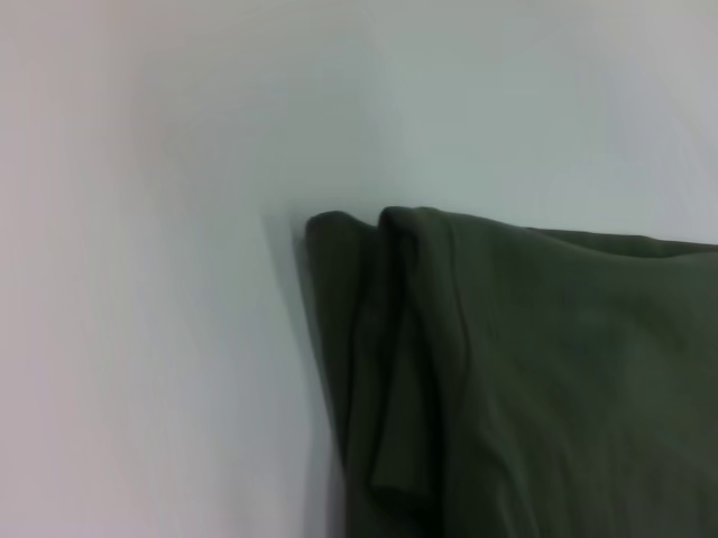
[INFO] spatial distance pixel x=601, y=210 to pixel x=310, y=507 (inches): 9
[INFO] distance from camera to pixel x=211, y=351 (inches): 8
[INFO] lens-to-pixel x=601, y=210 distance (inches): 13
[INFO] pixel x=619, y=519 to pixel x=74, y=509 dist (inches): 7
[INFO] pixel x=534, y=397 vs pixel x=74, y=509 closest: pixel x=74, y=509
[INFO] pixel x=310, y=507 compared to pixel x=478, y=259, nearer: pixel x=310, y=507
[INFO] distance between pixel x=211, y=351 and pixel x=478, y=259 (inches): 4
